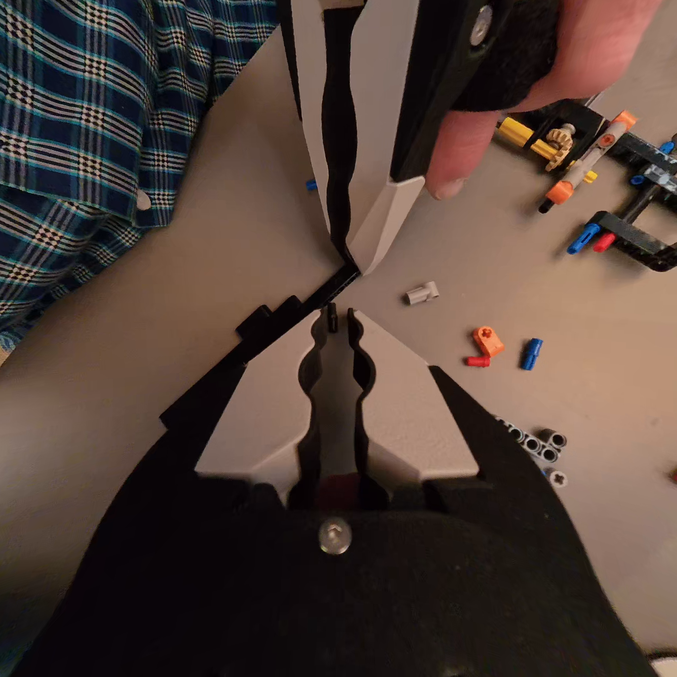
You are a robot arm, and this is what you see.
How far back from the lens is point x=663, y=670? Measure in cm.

11.6

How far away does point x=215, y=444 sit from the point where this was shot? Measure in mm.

69

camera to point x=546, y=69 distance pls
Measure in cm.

7.9

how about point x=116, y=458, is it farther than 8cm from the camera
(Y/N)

Y

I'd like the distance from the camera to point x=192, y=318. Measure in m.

0.171

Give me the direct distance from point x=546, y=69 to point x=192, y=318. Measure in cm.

18.3

